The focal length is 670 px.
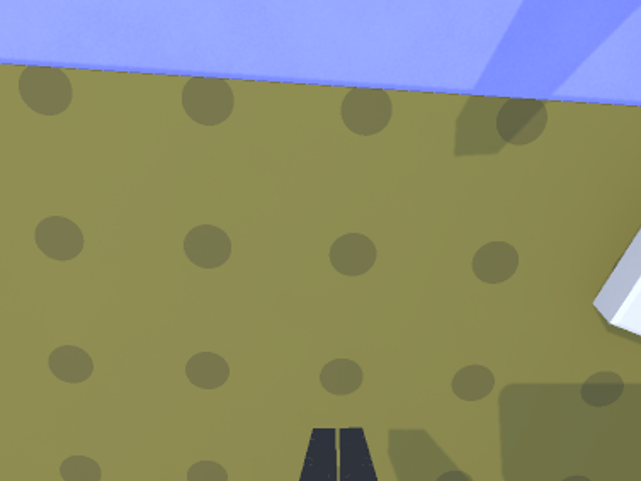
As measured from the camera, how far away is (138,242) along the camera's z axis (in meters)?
0.177

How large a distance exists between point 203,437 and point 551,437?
107 mm

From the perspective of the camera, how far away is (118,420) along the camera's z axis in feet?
0.652

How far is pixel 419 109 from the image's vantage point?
16.5 centimetres

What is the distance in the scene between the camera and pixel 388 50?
0.161 meters

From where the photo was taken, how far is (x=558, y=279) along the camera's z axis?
18.4cm

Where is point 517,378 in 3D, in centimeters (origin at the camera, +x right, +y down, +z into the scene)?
(5.8, 4.1, 19.6)

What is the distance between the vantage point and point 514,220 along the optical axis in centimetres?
17.7

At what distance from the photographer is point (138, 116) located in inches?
6.49

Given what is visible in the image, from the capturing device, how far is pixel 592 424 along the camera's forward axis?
0.202 meters

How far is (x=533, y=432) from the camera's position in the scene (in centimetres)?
20.3

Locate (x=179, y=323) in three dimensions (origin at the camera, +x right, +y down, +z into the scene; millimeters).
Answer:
(-40, 23, 187)

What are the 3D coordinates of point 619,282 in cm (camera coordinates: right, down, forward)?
(8.0, 1.1, 17.7)
